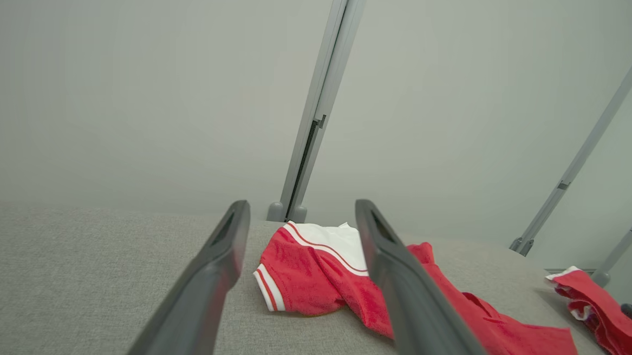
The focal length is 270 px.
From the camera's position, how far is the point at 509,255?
557 mm

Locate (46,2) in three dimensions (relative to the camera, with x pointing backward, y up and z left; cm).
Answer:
(-44.1, 31.2, 47.6)

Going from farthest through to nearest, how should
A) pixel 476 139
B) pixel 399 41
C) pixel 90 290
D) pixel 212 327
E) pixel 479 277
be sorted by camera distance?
pixel 476 139
pixel 399 41
pixel 479 277
pixel 90 290
pixel 212 327

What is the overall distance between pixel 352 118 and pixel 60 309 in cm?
63.1

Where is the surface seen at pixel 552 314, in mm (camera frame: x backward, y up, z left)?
(-373, -201, -346)

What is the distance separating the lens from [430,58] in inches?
26.60

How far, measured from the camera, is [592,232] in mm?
1181

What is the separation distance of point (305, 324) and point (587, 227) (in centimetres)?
152.9

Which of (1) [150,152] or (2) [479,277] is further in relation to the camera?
(1) [150,152]

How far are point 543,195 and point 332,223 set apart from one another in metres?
0.84

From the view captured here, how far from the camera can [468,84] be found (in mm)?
732

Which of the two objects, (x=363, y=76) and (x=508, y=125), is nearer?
(x=363, y=76)

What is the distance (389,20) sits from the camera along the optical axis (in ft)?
2.02

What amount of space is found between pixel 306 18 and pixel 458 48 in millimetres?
397

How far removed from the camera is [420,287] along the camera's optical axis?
6.7 cm

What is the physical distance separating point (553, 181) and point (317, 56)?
3.260 feet

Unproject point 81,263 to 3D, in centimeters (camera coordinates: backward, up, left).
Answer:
(-23.5, -8.1, 22.0)

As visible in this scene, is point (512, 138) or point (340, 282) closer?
point (340, 282)

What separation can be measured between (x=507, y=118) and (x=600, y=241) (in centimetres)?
101.8

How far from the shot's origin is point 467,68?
28.02 inches

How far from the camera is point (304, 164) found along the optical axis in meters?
0.72

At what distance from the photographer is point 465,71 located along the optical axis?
2.341ft

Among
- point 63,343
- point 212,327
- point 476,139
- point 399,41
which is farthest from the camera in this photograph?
point 476,139
